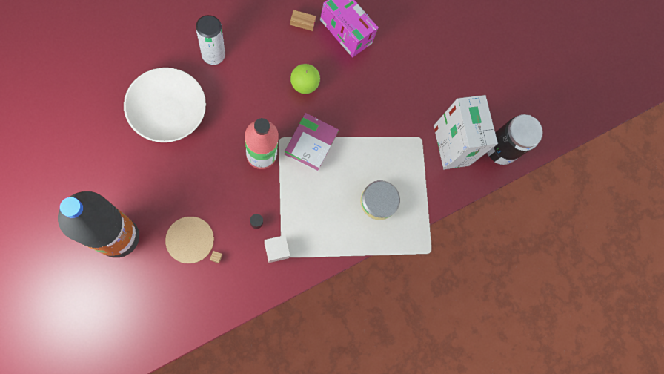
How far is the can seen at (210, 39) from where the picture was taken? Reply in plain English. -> The depth of the can seen at (210, 39) is 1.19 metres.
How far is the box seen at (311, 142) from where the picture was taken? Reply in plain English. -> The depth of the box seen at (311, 142) is 1.25 metres.
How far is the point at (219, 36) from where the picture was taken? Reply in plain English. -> The depth of the point at (219, 36) is 1.20 metres.
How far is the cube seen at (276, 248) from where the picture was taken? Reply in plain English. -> The depth of the cube seen at (276, 248) is 1.18 metres.
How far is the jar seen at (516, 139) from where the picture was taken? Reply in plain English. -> The depth of the jar seen at (516, 139) is 1.21 metres.
